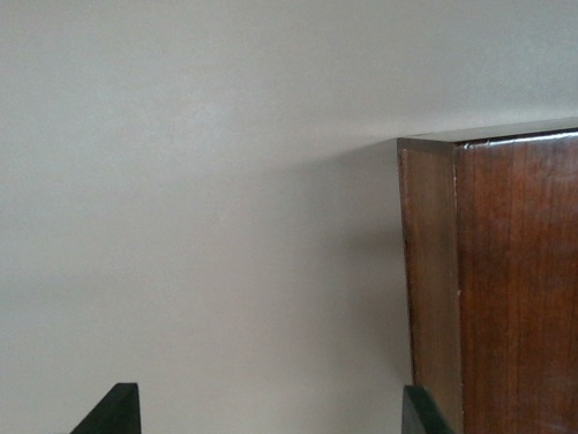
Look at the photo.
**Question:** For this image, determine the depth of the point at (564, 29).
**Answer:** 0.496 m

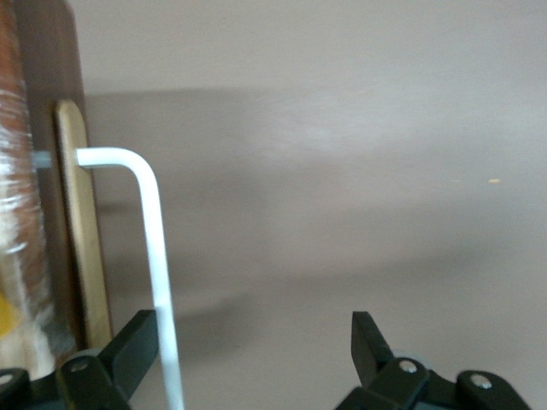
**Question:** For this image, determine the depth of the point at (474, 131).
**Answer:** 0.341 m

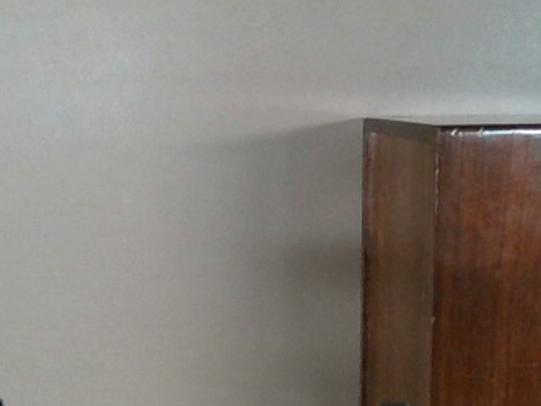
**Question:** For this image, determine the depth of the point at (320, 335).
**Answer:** 0.600 m

